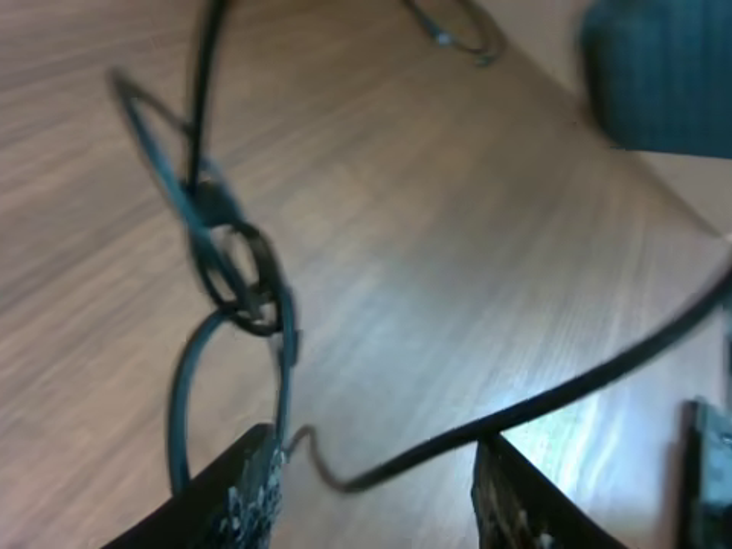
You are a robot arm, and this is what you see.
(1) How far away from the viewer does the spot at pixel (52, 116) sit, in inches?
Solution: Roughly 14.0 in.
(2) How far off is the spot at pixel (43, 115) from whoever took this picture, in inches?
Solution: Roughly 13.9 in.
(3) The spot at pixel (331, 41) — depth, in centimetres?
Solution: Maybe 54.9 cm.
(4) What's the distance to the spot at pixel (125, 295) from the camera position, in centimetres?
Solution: Estimated at 31.8 cm.
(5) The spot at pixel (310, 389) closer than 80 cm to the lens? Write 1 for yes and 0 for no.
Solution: 1
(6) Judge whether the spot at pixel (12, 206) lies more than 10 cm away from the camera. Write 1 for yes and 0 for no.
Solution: 1
